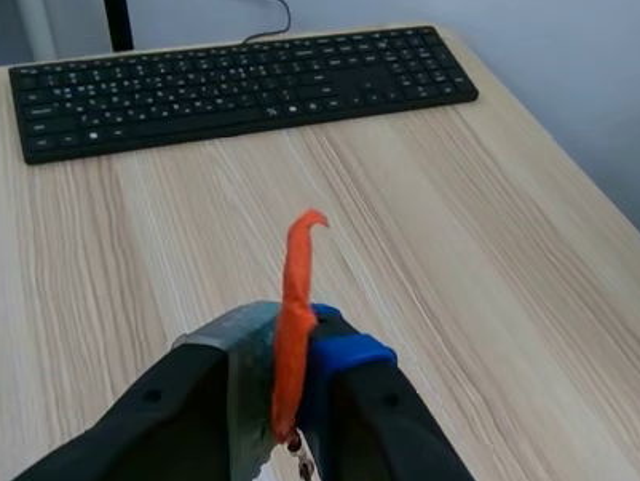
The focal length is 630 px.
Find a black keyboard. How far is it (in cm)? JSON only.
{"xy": [110, 104], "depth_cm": 51.8}
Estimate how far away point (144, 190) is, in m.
0.481
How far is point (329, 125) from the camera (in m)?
0.557
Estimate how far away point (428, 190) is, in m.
0.518
